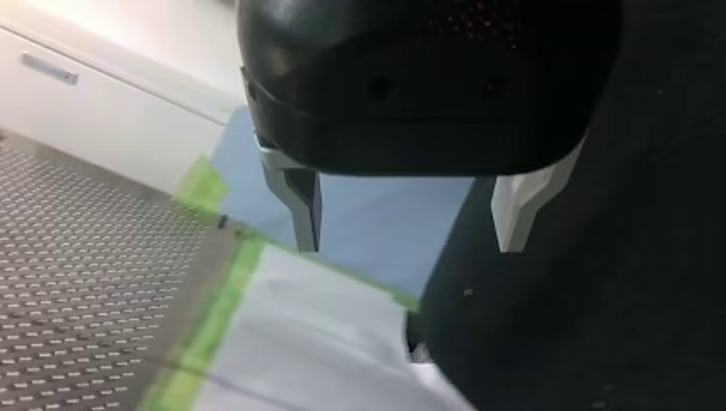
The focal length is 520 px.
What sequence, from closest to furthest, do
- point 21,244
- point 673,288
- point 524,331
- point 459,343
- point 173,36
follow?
point 673,288 → point 21,244 → point 524,331 → point 459,343 → point 173,36

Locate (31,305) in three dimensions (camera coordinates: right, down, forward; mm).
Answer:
(-322, 80, 499)

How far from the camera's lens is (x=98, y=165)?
32.66 inches

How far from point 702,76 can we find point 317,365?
21.03 inches

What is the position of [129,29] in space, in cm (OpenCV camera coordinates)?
(-64.3, -51.5, 140.2)

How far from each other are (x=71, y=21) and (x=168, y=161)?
1.609 feet

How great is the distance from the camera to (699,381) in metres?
0.490

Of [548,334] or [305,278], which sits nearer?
[548,334]

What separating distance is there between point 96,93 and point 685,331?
1.253 meters

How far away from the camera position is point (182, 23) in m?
1.407

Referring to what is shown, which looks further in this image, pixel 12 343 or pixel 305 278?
pixel 305 278

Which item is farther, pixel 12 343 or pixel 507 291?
pixel 507 291

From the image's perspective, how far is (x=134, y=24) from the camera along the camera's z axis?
1.398 m

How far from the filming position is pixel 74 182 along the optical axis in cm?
74.5

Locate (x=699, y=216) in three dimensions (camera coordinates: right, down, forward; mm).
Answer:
(326, -5, 516)

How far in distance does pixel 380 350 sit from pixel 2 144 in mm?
622

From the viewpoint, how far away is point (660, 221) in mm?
544

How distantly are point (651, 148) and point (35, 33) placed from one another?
1.276 metres

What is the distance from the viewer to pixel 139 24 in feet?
4.592

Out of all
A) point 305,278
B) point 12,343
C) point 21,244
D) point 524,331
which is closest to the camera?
point 12,343

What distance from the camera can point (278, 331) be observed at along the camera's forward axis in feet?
2.165

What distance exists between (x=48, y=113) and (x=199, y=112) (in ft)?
1.136

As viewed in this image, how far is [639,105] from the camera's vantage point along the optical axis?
22.98 inches
